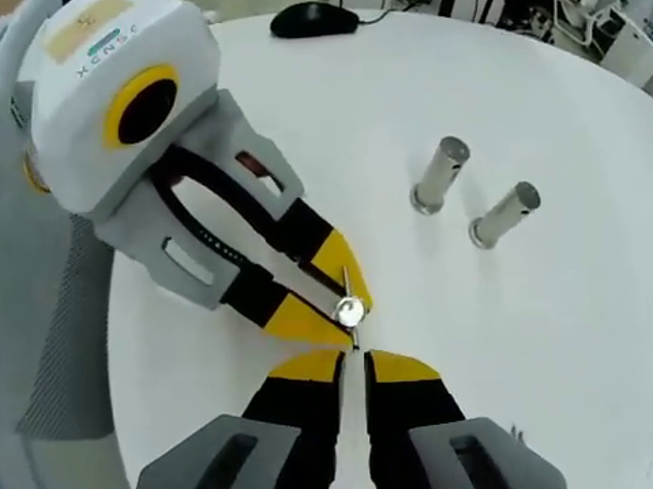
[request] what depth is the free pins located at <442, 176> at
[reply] ~16.5 centimeters
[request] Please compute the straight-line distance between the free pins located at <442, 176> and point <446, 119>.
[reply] ~11.4 centimeters
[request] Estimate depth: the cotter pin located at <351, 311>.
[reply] ~12.3 centimeters
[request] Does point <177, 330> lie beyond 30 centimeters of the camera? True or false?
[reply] false
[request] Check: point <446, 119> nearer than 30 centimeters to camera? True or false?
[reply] true
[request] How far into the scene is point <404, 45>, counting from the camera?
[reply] ~28.2 centimeters
